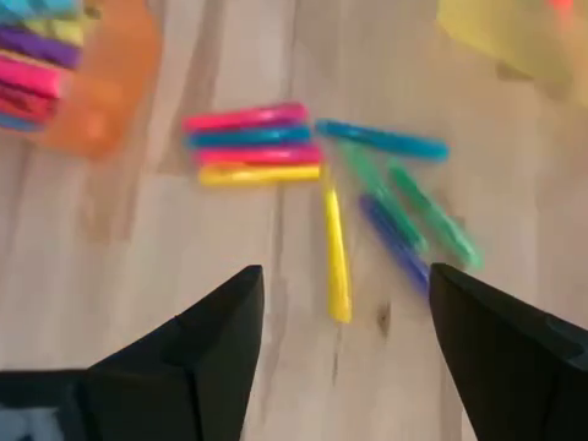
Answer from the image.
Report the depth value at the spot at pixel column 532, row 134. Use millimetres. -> 252 millimetres.
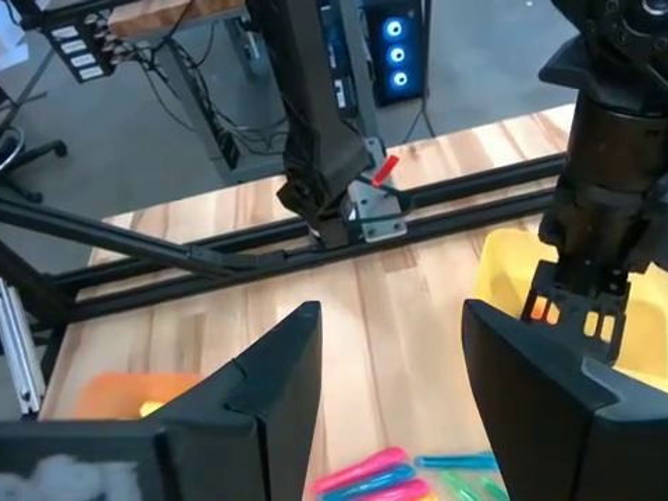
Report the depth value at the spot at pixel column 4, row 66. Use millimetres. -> 3422 millimetres.
